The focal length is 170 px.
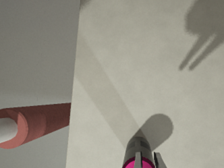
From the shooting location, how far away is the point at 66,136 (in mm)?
1316

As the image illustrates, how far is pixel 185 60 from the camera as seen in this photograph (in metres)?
0.36

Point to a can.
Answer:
[147, 162]

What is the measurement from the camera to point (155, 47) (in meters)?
0.38

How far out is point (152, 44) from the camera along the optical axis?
37.7 centimetres

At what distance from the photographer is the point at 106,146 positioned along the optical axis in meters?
0.38

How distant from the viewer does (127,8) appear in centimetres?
39.3

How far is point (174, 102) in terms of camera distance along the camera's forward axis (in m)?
0.36

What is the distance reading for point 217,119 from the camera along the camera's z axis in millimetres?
340
